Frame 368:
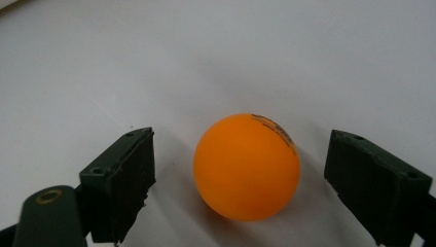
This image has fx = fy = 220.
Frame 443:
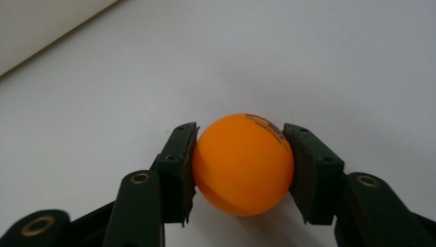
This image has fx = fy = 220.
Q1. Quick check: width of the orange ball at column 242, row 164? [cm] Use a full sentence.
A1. Width-wise, the orange ball at column 242, row 164 comes in at 3.3 cm.

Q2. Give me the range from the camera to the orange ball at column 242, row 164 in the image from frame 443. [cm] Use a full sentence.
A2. From where the picture was taken, the orange ball at column 242, row 164 in the image from frame 443 is about 6.7 cm away.

